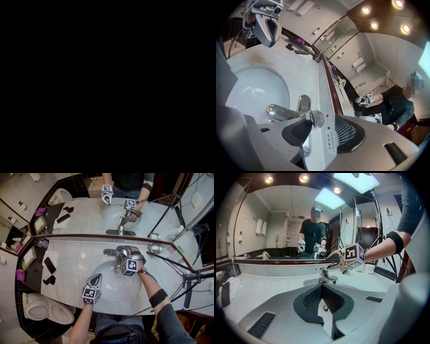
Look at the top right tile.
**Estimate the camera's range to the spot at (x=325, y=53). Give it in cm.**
114.3 centimetres

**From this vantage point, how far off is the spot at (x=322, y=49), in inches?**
42.7 inches

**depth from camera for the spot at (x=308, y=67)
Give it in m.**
0.477 metres

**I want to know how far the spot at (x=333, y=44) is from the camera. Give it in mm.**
1008 millimetres

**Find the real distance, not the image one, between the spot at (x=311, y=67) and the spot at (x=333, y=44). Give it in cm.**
94.8 centimetres

